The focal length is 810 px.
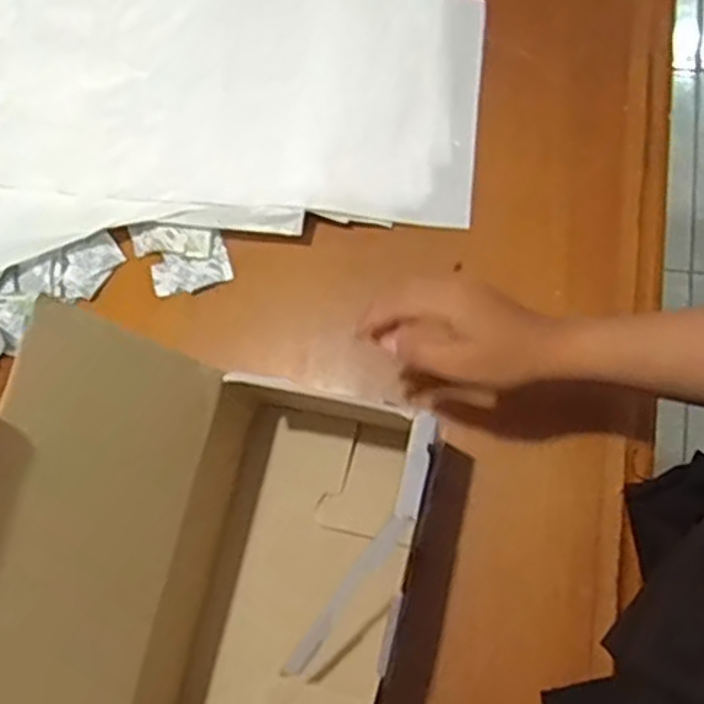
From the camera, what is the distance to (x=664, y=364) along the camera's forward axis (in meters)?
0.46

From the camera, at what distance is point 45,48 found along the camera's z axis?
2.313 feet

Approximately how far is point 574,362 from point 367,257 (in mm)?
231

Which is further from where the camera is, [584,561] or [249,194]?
[249,194]

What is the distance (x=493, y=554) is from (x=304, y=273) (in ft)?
0.88

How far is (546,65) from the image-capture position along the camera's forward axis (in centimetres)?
68.9

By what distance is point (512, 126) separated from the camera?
0.68 meters

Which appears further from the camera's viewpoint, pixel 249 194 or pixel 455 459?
pixel 249 194

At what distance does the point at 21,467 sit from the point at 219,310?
264mm

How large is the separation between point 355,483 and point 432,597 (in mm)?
102

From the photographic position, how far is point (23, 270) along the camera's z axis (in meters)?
0.67

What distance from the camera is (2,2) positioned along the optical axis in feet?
2.35

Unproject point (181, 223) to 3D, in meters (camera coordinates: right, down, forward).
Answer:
(-0.139, -0.105, 0.674)

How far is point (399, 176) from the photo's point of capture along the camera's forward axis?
66.7 cm

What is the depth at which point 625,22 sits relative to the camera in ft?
2.24

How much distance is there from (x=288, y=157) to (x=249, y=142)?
36 mm

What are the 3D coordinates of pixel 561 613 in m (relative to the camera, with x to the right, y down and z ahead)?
(0.153, 0.191, 0.575)

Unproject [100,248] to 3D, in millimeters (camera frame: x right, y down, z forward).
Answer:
(-207, -85, 682)

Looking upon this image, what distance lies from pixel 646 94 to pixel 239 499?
470mm

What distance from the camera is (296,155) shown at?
671 mm
